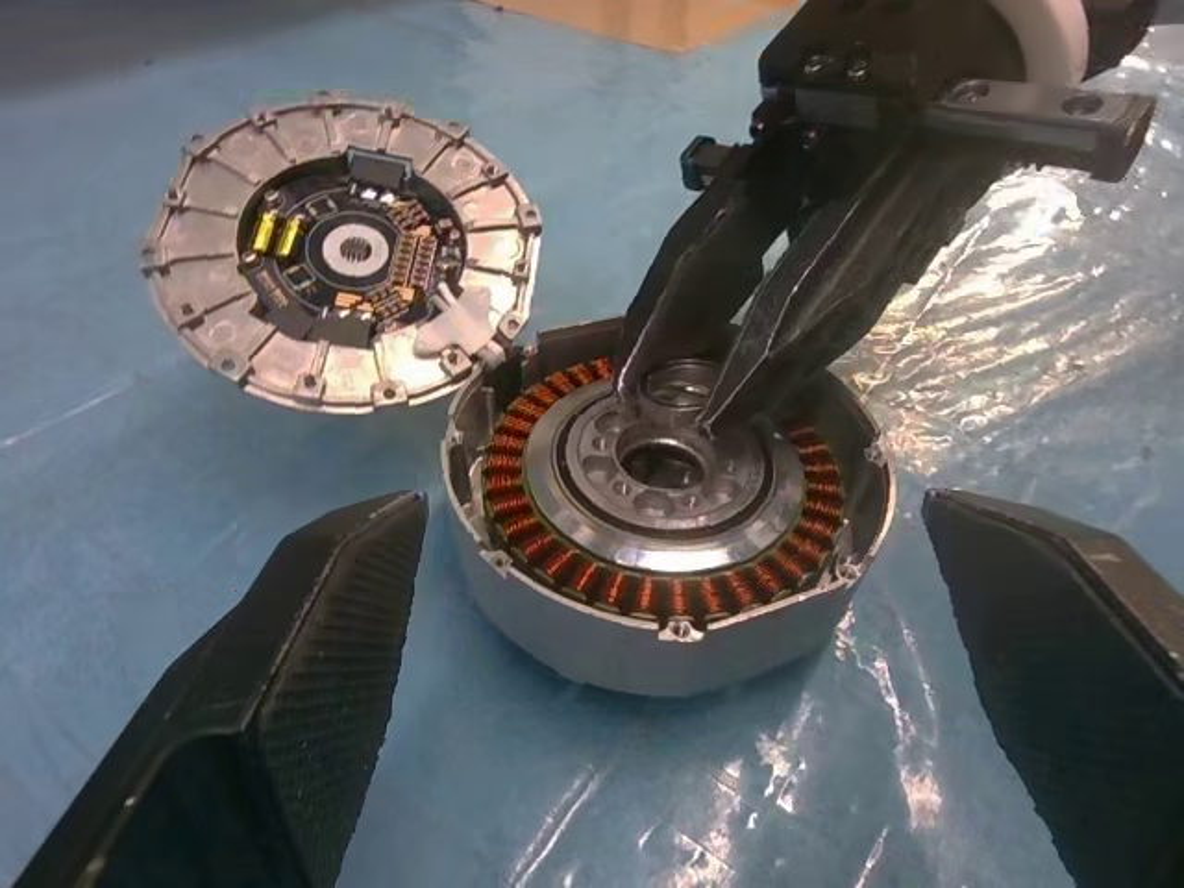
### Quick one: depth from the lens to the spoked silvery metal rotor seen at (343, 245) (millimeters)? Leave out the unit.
176

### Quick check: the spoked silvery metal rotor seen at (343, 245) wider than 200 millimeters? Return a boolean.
False

